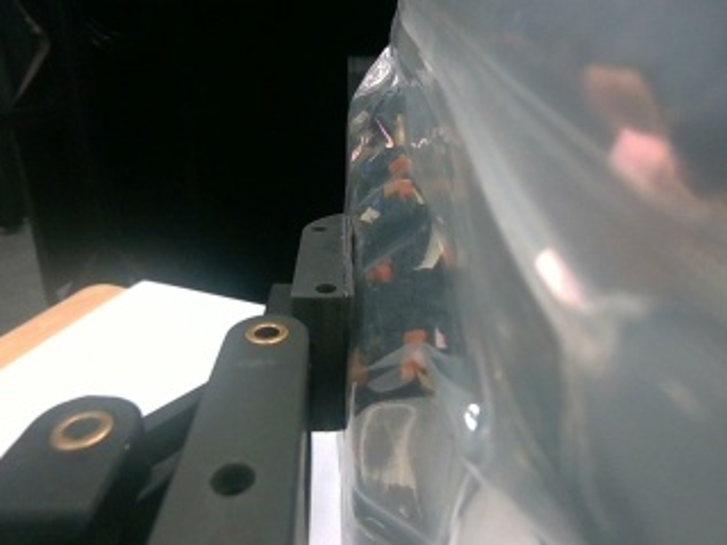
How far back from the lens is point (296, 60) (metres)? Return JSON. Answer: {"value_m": 1.149}
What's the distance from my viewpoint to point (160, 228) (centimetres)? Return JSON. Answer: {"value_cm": 138.7}
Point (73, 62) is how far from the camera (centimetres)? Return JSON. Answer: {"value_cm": 118.1}
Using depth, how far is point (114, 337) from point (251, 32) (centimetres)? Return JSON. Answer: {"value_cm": 90.9}
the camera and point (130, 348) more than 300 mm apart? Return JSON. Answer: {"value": true}
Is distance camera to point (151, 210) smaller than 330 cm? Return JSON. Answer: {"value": true}
